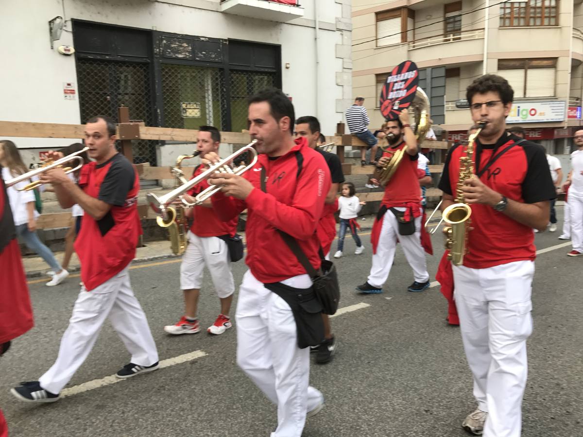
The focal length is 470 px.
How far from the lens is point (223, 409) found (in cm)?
321

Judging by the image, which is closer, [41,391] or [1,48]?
[41,391]

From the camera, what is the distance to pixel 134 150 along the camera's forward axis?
12000 millimetres

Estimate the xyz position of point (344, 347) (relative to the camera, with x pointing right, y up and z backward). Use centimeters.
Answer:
(48, -117, -425)

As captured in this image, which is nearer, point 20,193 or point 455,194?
point 455,194

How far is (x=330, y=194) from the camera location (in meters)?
4.37

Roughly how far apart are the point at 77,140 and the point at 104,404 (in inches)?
358

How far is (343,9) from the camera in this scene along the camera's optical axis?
49.6 ft

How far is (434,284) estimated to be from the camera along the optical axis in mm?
6184

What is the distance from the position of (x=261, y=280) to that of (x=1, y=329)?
4.23 feet

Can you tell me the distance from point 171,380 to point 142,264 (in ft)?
12.5

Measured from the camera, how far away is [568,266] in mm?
7008

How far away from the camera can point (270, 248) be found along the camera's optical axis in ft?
8.36

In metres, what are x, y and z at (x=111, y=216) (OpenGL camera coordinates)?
(-1.32, 0.02, -3.43)

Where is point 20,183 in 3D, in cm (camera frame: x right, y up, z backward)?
(-355, 46, -616)

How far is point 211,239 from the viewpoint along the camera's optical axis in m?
4.42

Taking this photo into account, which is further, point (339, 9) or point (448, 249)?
point (339, 9)

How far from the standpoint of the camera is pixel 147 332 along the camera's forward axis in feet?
12.2

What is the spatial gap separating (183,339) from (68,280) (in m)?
2.83

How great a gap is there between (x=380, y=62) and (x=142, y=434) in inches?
1078

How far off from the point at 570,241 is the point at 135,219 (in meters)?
8.54

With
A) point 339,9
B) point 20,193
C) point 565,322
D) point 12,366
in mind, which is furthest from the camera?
point 339,9

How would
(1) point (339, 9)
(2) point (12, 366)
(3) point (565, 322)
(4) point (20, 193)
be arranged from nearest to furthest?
(2) point (12, 366), (3) point (565, 322), (4) point (20, 193), (1) point (339, 9)
